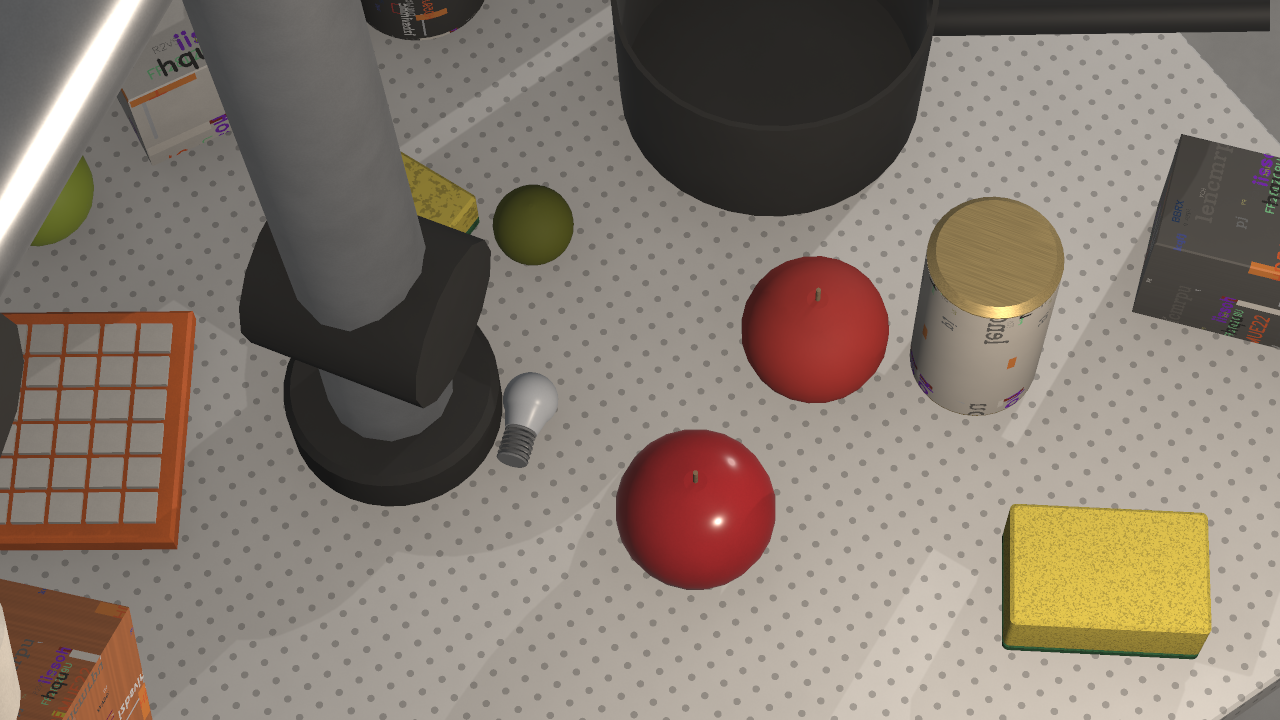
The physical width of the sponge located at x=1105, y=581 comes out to 0.10 meters.
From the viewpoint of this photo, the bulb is 1.33 meters away.
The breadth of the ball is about 0.04 meters.
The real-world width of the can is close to 0.06 meters.
